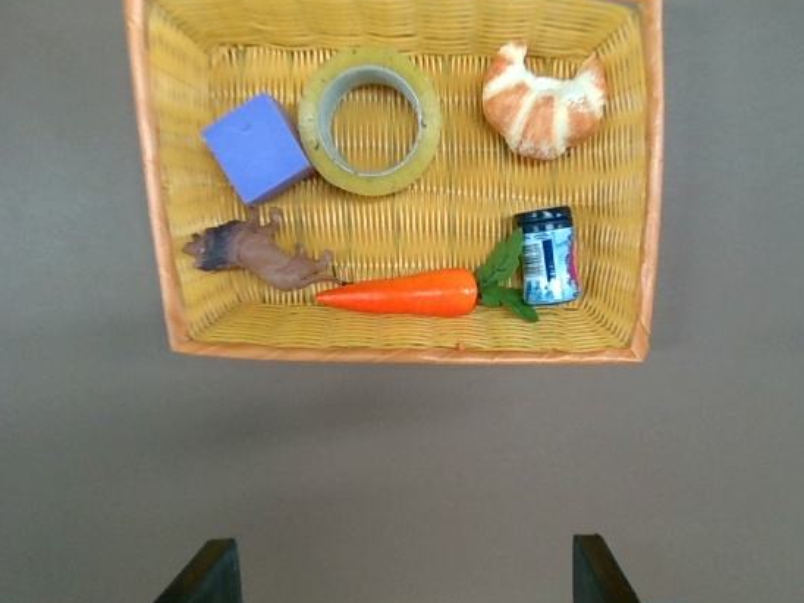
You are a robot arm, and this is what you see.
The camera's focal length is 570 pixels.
left or right: which way does the small bottle go to reach the cube at <254, 141>?
A: right
B: left
B
Gripper stays still; the croissant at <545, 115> moves. Left or right in the image to align?
A: right
B: left
B
left or right: which way must the tape be moved to line up with the gripper?
A: right
B: left
A
With respect to the picture, does the small bottle head down or up to reach the croissant?
A: down
B: up
B
In the direction the gripper is pointing, would moving 18 cm take the fingertips beyond the small bottle?
A: No
B: Yes
A
Would moving the gripper ahead by 60 cm leave its fingertips short of the cube at <254, 141>?
A: No
B: Yes
A
Considering only the image's vertical axis, to reach the cube at <254, 141>, which way does the small bottle need to move?
A: up
B: down
A
